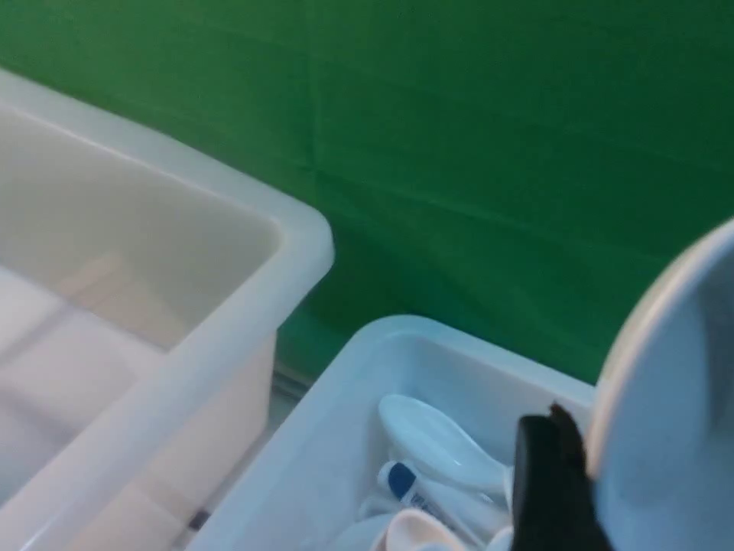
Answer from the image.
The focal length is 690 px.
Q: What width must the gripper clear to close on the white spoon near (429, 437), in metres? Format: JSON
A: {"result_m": 0.028}
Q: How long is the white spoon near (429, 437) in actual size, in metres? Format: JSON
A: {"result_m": 0.071}
